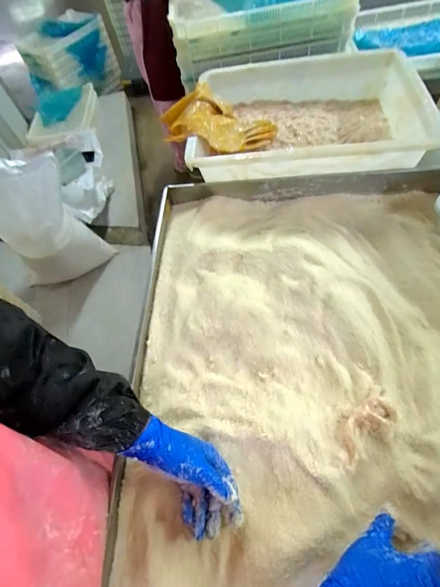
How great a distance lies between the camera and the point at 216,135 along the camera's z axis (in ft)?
2.459

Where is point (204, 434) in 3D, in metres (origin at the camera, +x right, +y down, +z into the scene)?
(-0.023, 0.209, 0.496)

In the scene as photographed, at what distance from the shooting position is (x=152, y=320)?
598 mm

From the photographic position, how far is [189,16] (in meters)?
1.001

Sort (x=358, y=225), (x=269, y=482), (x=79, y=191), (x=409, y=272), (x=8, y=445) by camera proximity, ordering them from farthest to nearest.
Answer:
(x=79, y=191), (x=358, y=225), (x=409, y=272), (x=269, y=482), (x=8, y=445)

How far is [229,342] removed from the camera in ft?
1.845

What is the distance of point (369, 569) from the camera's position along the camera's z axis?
36.5cm

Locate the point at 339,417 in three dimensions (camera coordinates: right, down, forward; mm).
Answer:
(181, 186, 502)

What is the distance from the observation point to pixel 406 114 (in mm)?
723

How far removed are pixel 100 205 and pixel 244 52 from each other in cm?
103.5

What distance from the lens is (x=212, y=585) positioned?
1.402 feet

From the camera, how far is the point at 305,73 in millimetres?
832

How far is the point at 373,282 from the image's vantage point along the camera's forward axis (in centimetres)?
60.7

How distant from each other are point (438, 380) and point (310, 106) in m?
0.730

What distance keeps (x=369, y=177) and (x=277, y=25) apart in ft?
2.347

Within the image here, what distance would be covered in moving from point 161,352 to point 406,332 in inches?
16.72

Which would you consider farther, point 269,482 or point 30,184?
point 30,184

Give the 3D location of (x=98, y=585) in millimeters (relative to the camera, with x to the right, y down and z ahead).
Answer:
(-133, 316, 371)

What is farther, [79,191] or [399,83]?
[79,191]

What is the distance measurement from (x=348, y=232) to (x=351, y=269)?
12.4 cm

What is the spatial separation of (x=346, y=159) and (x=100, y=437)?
65.8 centimetres

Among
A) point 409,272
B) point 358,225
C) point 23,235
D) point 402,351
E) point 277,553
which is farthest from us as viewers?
point 23,235

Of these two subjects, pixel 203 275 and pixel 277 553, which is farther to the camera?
pixel 203 275
